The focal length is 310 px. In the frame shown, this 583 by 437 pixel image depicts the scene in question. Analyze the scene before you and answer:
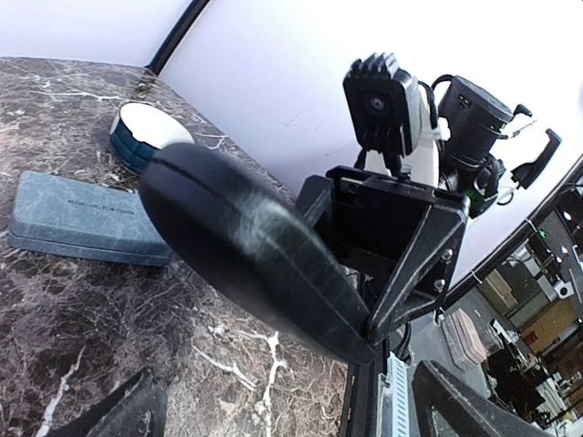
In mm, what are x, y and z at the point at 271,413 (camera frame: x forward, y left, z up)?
(249, 11, -178)

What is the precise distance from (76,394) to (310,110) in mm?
692

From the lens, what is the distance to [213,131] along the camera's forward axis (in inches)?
26.21

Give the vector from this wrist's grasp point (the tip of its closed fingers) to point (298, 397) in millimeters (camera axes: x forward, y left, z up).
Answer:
(192, -12, -127)

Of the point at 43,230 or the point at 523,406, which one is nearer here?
the point at 43,230

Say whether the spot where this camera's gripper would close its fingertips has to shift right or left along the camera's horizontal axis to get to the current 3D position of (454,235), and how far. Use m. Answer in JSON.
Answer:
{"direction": "right", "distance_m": 0.086}

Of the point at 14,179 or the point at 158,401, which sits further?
the point at 14,179

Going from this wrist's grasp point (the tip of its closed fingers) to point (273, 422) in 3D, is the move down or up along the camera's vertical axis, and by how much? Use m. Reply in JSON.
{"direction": "down", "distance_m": 0.129}

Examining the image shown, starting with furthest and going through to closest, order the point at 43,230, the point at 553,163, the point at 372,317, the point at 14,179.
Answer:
the point at 553,163 > the point at 14,179 > the point at 43,230 > the point at 372,317

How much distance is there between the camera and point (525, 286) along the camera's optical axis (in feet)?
14.013

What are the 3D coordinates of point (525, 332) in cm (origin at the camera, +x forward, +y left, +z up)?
(390.2, -403.0, -188.5)

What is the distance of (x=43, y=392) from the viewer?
138mm

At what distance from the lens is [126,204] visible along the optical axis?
0.893 ft

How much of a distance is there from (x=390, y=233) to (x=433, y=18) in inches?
25.63

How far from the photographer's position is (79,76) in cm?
43.8

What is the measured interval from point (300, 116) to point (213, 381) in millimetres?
617

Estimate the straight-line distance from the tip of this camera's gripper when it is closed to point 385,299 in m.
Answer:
0.061

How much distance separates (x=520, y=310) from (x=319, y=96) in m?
5.630

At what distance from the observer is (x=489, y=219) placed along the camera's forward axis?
0.667 meters

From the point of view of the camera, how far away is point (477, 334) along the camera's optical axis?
66.4 centimetres

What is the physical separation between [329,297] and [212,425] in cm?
18.9

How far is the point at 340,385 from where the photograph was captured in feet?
1.099

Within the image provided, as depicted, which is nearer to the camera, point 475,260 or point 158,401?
point 158,401

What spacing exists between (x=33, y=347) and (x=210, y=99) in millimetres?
727

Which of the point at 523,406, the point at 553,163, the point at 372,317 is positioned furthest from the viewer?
the point at 523,406

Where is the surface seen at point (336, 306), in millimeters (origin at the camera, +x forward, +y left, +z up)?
(102, -18, -29)

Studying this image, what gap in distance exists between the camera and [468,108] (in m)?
0.191
